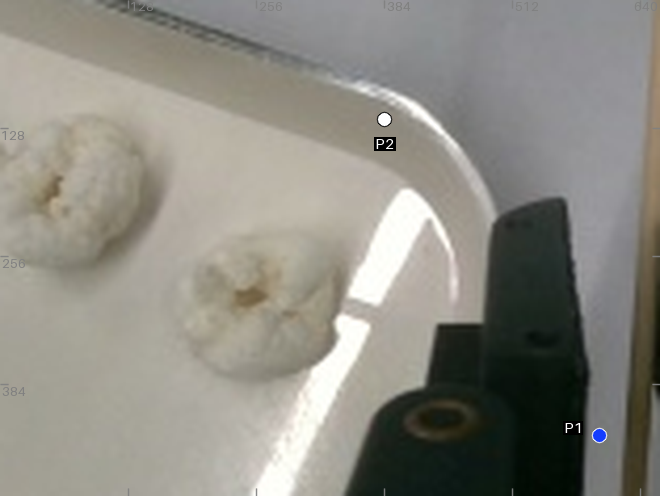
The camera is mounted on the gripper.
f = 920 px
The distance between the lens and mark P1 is 13.6 centimeters.
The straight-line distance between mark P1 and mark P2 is 5.8 centimeters.
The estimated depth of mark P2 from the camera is 13.4 centimeters.
